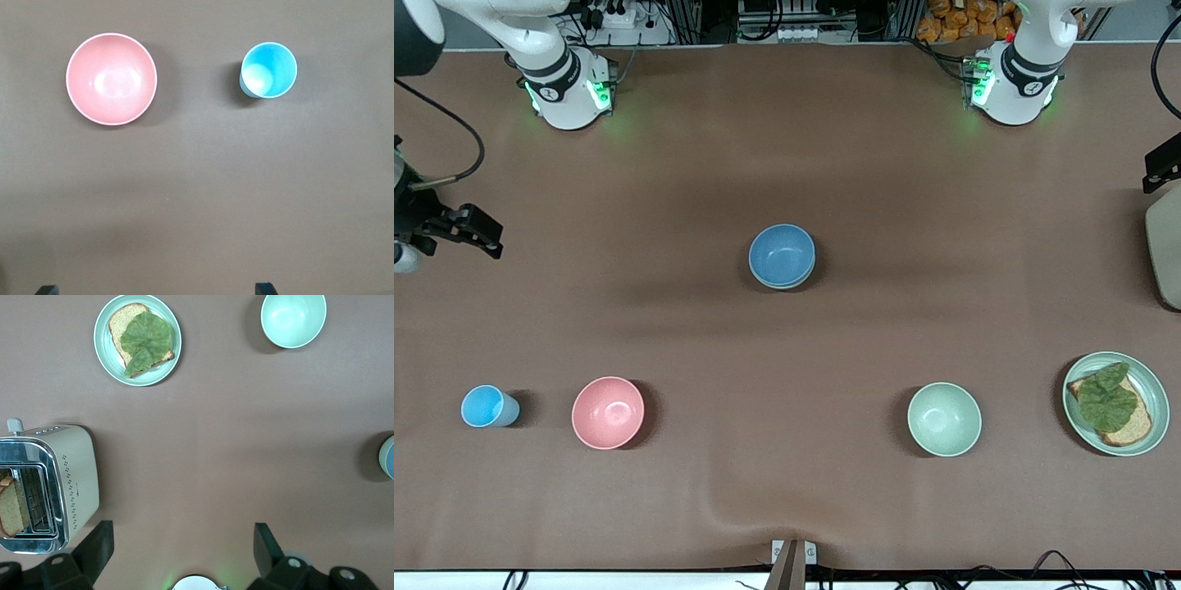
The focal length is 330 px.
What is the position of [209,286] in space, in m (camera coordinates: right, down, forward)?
(0.022, 0.239, 0.557)

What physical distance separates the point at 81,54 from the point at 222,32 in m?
0.22

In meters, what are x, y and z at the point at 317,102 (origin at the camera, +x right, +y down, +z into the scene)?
(0.196, -0.073, 0.554)

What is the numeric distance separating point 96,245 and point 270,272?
0.30 meters

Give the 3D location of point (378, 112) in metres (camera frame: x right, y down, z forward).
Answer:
(0.295, -0.056, 0.559)

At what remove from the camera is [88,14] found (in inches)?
21.04

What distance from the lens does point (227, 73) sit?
21.51 inches

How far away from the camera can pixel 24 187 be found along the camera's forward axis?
53.9cm

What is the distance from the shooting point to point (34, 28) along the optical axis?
53.2 cm

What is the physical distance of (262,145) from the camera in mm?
552

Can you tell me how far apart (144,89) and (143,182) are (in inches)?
5.91

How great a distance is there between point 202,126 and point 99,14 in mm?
245

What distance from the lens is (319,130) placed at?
55.6 cm

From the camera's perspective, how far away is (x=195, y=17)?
54.1cm

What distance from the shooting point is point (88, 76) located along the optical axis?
515 millimetres

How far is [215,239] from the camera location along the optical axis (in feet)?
1.82

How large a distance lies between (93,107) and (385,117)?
47.1cm

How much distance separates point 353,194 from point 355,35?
0.26 meters
